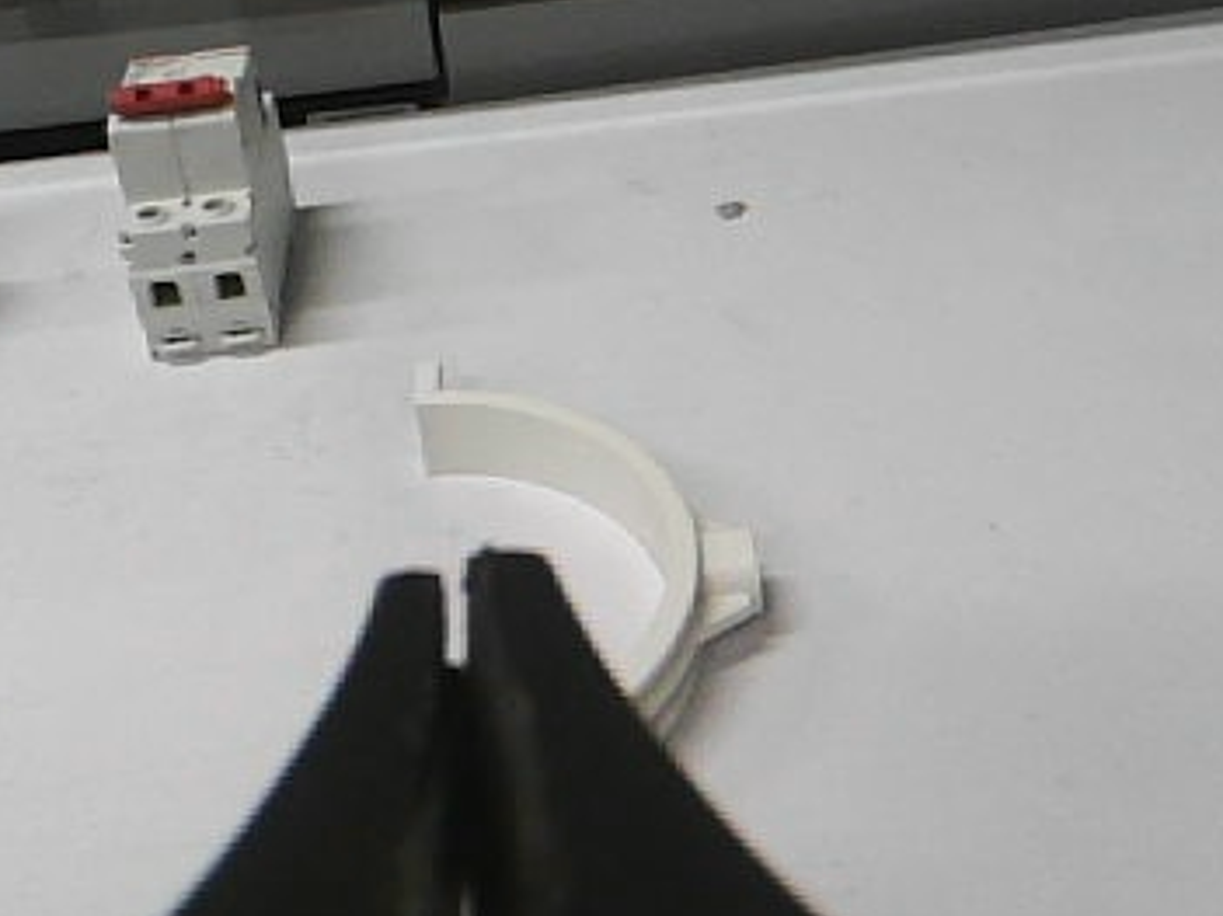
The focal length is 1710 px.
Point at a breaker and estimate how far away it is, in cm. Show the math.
Pixel: (200, 207)
Endpoints: (188, 55), (220, 353)
Span in pixels = sqrt((220 - 188)^2 + (353 - 55)^2) = 300 px
Actual span: about 8.2 cm
Depth = focal length * actual span / span in pixels = 1710 * 8.2 / 300 = 46.7 cm
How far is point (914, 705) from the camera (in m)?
0.331
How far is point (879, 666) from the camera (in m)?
0.341
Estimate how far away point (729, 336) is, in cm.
44.7
